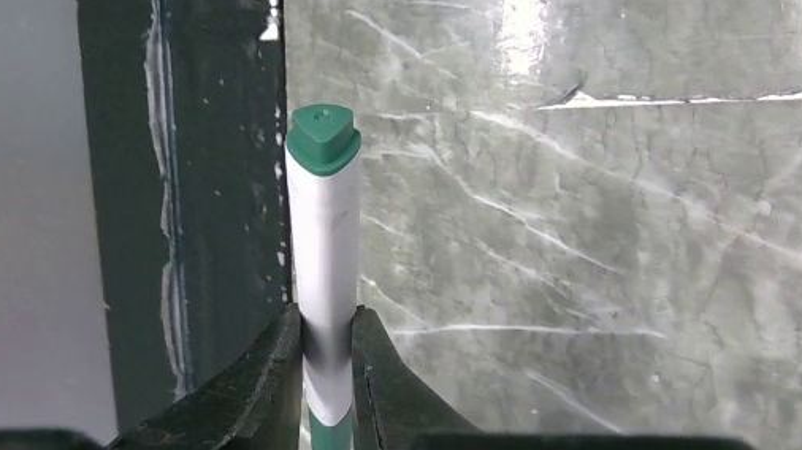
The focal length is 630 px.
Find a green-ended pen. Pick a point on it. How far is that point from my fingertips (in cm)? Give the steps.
Where the fingertips would meet: at (327, 322), depth ≈ 14.9 cm
Green-ended pen: at (325, 141), depth ≈ 9.9 cm
Forward = object depth - fingertip depth = 9.9 - 14.9 = -5.0 cm
Right of the fingertips ≈ 0.2 cm
Down from the fingertips ≈ -3.5 cm
Distance = √(forward² + right² + down²) = √((-5.0)² + 0.2² + (-3.5)²) = 6.1 cm
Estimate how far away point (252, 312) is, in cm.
28.8
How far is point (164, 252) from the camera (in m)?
0.305
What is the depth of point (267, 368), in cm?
10.3
